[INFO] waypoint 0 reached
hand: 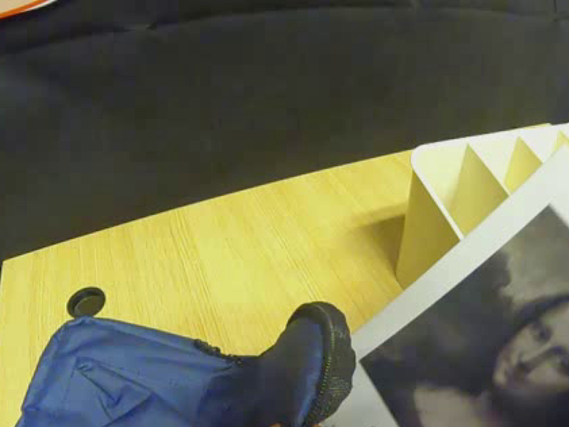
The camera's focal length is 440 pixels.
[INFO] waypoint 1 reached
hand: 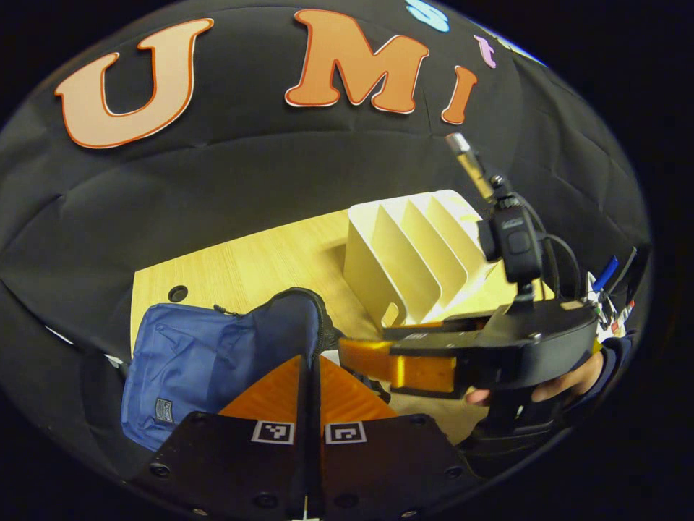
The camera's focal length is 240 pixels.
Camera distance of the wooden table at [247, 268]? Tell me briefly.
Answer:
Estimated at 0.555 m.
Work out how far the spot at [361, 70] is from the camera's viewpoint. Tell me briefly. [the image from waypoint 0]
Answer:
0.579 m.
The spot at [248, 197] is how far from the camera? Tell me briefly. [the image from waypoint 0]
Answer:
About 0.696 m.
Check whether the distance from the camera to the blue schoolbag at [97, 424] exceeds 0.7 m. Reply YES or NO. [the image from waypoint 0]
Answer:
NO
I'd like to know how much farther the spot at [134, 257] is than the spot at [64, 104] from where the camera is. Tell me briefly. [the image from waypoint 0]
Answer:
Around 0.142 m deeper.
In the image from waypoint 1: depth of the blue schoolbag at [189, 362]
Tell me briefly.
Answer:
Estimated at 0.265 m.
